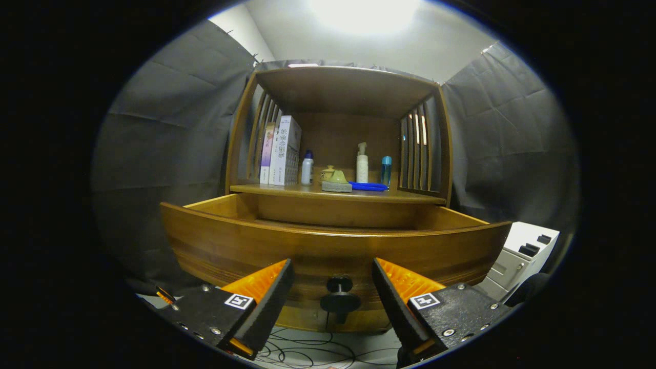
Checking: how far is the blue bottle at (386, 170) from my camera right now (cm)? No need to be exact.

60

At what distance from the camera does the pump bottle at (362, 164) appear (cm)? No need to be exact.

61

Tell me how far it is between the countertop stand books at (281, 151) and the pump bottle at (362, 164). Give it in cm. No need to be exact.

30

